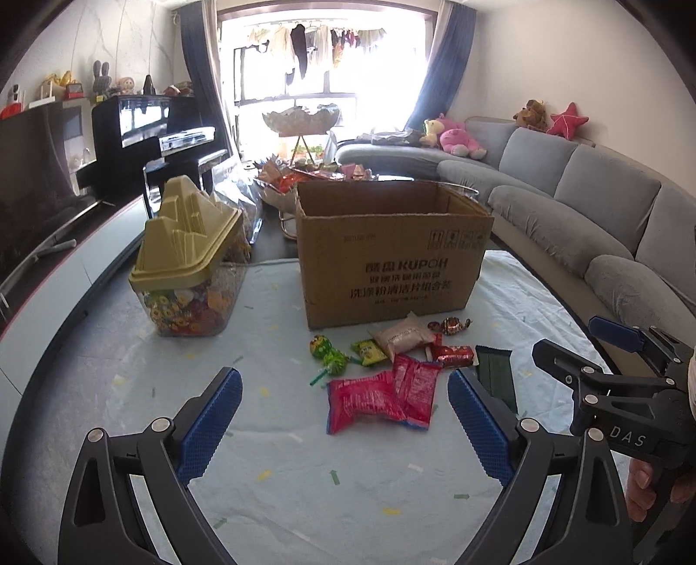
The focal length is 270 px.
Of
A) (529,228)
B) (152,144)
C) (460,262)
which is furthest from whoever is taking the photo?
(152,144)

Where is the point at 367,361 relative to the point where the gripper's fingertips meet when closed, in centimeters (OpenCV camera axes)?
(2.4, 3.6, 15.0)

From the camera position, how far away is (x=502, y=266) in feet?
1.519

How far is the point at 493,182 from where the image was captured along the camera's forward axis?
122.9cm

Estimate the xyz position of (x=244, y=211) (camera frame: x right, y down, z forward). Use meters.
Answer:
(-0.216, -0.181, 0.527)

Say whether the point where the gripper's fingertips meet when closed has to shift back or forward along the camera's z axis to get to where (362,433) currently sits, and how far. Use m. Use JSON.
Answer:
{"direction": "forward", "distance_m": 0.095}

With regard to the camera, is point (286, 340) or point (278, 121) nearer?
point (286, 340)

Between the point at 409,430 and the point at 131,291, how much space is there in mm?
1456

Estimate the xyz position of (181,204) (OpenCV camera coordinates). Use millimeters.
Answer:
(-207, -115, 279)

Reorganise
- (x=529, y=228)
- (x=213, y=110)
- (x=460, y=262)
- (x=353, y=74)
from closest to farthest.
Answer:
(x=460, y=262)
(x=529, y=228)
(x=213, y=110)
(x=353, y=74)

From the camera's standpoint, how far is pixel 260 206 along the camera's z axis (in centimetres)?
63.7

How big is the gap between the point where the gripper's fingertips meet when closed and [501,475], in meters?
0.090

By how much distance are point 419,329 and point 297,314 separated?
0.534ft

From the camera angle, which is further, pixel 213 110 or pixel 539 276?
pixel 213 110

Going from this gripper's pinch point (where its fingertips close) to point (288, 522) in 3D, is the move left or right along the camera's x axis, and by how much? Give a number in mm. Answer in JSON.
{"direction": "left", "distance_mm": 45}

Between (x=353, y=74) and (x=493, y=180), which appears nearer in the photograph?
(x=493, y=180)

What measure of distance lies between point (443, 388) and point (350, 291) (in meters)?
0.151

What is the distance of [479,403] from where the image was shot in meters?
0.082

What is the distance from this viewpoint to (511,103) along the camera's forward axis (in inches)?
64.59

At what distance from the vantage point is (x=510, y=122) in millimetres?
1652

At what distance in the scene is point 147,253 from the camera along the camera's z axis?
252 millimetres

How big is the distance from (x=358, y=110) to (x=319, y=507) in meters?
4.424

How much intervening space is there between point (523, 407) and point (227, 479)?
0.312 meters

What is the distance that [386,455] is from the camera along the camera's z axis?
0.207 m

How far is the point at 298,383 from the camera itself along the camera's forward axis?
0.885ft

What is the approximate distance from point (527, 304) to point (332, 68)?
11.406 ft

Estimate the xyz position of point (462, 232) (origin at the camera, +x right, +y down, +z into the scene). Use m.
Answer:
(0.135, -0.072, 0.280)
